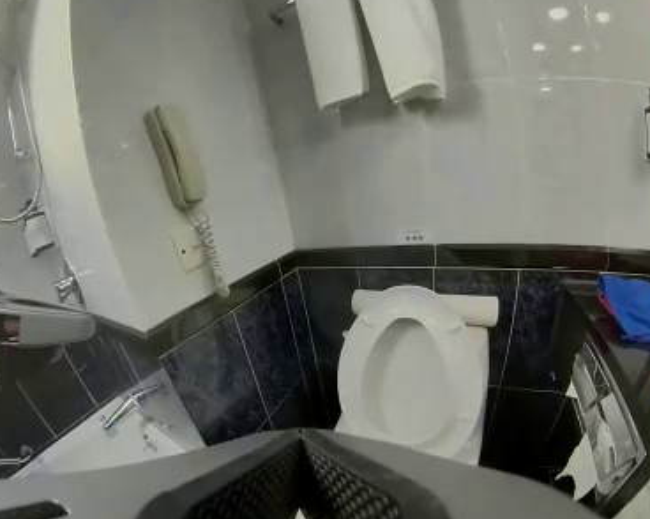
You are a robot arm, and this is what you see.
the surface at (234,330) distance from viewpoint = 66.8 centimeters
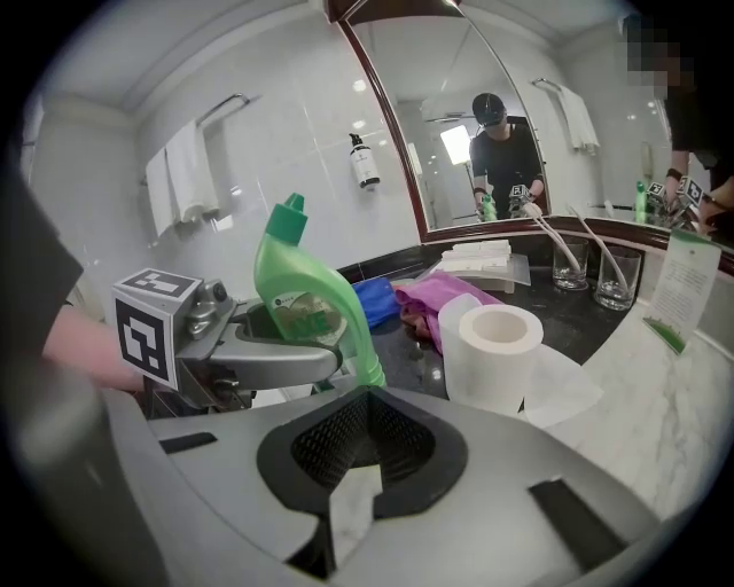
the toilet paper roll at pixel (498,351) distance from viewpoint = 9.6 centimeters
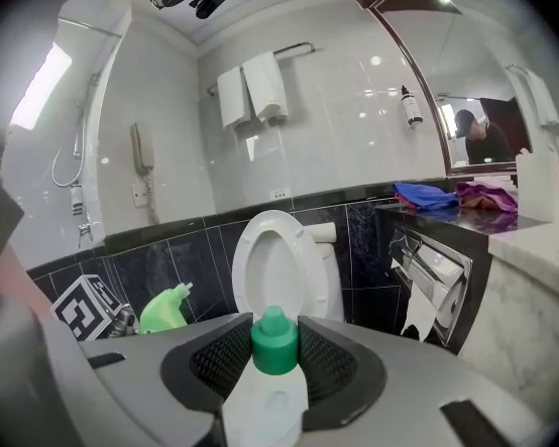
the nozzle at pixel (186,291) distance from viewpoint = 18.6 centimeters
